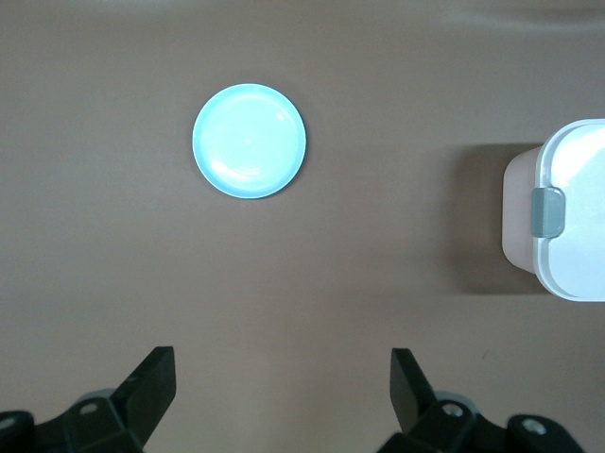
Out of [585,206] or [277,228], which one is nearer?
[585,206]

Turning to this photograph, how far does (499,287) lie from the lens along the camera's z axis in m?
0.632

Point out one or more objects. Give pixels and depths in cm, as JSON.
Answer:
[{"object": "white lidded box", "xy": [565, 222], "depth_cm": 46.6}, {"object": "blue plate", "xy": [249, 141], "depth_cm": 60.9}]

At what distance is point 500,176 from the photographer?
619mm

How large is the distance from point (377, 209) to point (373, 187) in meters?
0.039

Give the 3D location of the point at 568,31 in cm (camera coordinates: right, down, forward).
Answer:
(43.5, -33.0, 60.2)

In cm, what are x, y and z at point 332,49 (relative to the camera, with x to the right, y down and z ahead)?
(4.4, -30.1, 60.4)

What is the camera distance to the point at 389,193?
0.621 m

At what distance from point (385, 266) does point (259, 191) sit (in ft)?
0.817

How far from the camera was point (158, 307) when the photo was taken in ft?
2.079

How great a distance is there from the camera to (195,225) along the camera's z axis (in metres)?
0.624

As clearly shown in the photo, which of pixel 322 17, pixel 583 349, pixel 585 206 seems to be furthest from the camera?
pixel 583 349

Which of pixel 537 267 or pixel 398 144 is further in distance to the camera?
pixel 398 144

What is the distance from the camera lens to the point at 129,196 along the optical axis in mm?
620

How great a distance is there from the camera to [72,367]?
0.641 metres

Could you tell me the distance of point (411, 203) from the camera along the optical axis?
2.041 ft

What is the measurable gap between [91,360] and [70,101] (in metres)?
0.447

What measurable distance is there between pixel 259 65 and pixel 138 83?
205 mm
